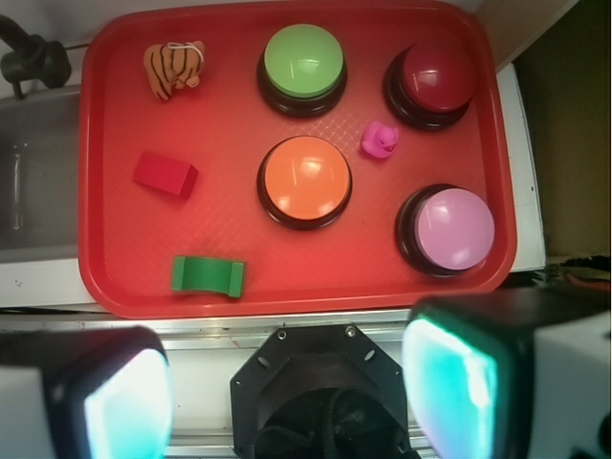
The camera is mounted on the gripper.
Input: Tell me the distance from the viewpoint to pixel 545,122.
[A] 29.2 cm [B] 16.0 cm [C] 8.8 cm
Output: A
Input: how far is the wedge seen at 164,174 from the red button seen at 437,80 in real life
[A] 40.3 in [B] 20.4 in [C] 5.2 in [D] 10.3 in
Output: D
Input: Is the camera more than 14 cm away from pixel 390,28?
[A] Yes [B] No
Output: A
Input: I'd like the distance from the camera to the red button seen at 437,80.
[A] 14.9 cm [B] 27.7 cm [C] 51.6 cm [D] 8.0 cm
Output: B
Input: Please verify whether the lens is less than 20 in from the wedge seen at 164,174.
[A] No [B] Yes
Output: B
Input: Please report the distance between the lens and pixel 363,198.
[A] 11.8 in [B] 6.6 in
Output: A
